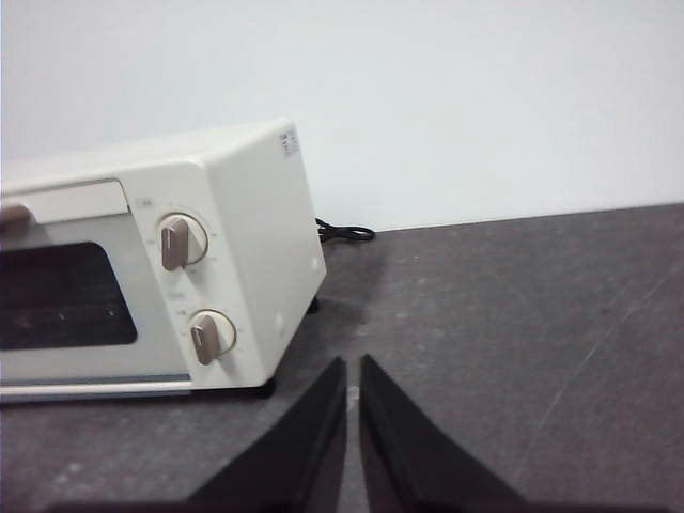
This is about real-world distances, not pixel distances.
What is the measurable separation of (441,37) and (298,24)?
191 mm

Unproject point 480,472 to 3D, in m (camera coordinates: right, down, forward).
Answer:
(0.019, 0.033, 0.072)

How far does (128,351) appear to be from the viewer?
15.29 inches

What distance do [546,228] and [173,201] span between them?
1.668 feet

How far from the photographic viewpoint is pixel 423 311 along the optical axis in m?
0.49

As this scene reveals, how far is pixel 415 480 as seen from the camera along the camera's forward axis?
7.0 centimetres

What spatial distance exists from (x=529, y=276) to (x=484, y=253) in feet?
0.28

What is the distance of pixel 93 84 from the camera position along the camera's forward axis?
0.73 m

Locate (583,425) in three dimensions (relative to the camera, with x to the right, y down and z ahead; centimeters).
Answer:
(15.2, 11.2, 31.8)

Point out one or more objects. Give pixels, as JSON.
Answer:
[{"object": "black cable", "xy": [344, 230]}]

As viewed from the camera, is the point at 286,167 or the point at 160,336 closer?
the point at 160,336

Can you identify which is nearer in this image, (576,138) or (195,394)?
(195,394)

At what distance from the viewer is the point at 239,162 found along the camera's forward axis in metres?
0.36

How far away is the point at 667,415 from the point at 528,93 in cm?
45.4

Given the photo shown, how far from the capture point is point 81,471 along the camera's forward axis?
355 millimetres

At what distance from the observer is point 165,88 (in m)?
0.71

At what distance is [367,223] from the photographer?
75.2 cm

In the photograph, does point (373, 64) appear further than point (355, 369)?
Yes
